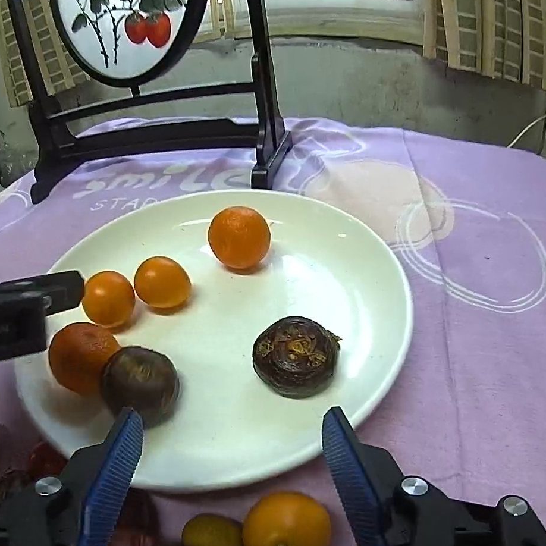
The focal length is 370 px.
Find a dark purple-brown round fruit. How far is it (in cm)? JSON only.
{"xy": [141, 386], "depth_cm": 17.7}
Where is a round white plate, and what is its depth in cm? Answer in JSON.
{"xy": [375, 333], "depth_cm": 20.3}
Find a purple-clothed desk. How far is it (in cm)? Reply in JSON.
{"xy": [529, 392], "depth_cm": 16.5}
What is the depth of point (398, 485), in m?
0.076
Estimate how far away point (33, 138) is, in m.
1.207
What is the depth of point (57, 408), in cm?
18.7
